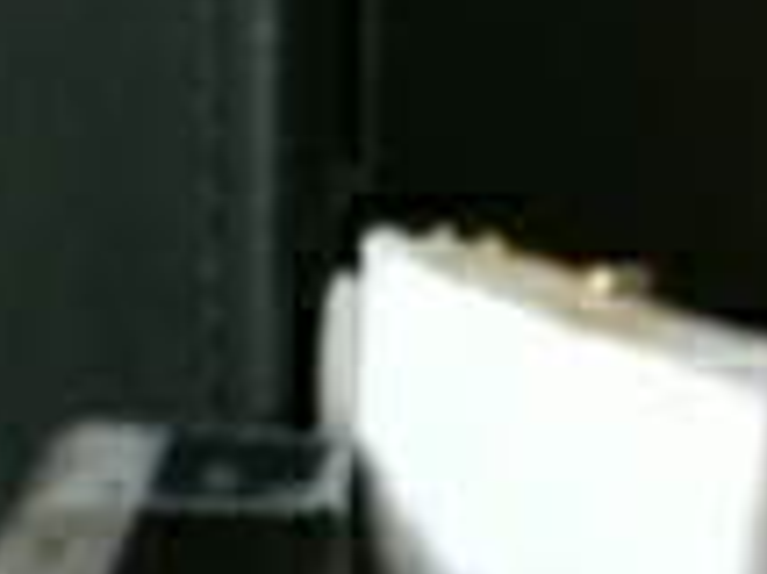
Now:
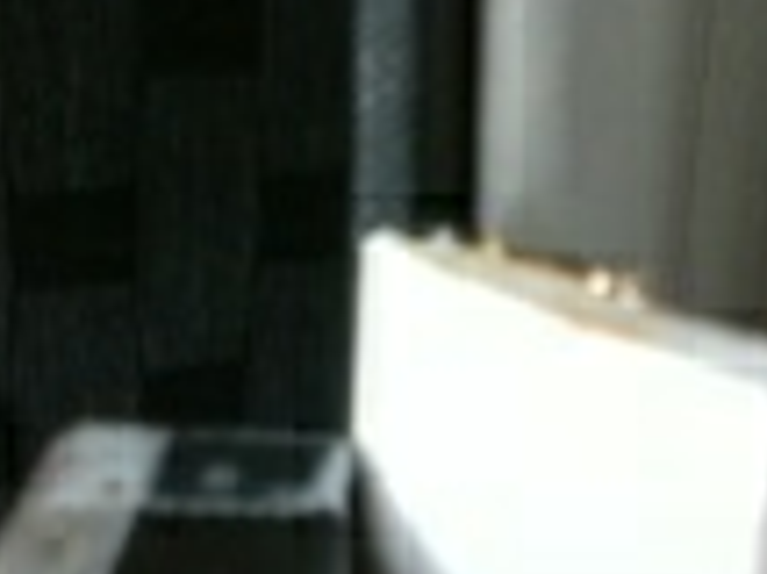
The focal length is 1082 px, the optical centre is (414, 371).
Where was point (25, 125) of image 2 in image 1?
out of view
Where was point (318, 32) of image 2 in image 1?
out of view
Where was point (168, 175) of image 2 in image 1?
out of view
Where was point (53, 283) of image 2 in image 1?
out of view
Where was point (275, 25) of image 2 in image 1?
out of view
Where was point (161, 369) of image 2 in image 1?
out of view
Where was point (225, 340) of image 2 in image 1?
out of view
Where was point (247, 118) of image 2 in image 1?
out of view
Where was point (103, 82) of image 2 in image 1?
out of view
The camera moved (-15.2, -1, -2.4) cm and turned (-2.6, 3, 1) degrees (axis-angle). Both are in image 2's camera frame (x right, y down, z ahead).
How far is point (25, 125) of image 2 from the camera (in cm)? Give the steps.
In image 1: out of view, so can't triangulate
Estimated depth: about 28.5 cm
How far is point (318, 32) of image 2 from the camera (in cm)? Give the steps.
In image 1: out of view, so can't triangulate
Estimated depth: about 31.5 cm
